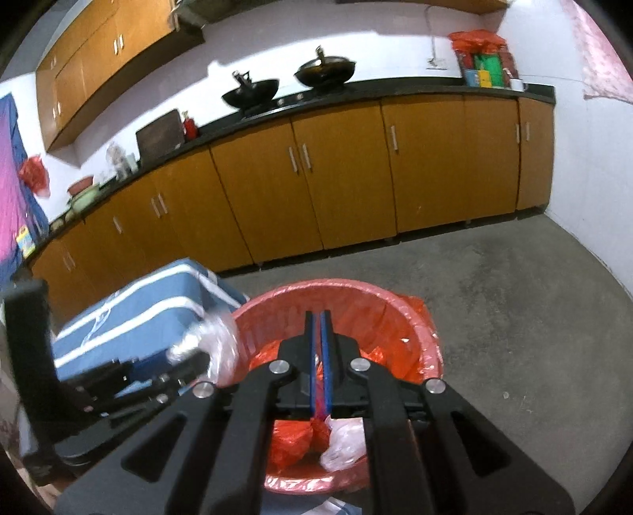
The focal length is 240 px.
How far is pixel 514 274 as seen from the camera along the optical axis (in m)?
0.816

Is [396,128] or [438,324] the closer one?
[438,324]

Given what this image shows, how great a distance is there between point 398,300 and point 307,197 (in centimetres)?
86.4

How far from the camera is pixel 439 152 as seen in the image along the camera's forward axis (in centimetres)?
92.9

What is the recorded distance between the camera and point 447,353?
0.668 m

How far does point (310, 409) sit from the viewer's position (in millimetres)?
67

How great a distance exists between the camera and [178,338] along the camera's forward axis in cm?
30.5

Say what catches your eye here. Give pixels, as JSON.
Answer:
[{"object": "white plastic bag", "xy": [344, 440]}]

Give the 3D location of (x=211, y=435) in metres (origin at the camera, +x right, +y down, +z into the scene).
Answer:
(-0.031, 0.053, 0.054)

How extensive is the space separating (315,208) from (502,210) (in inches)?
42.39

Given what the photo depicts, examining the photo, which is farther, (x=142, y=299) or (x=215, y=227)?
(x=215, y=227)

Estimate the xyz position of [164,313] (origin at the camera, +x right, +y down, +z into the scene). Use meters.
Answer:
(-0.263, 0.096, 0.359)

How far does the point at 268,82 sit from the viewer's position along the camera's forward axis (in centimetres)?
92.6

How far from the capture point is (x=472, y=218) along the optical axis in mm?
1118

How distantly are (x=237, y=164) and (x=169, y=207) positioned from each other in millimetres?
448

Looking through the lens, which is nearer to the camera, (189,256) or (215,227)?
(215,227)

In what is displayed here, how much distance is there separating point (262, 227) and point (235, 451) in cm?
115.5

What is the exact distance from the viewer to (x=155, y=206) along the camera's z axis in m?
1.065
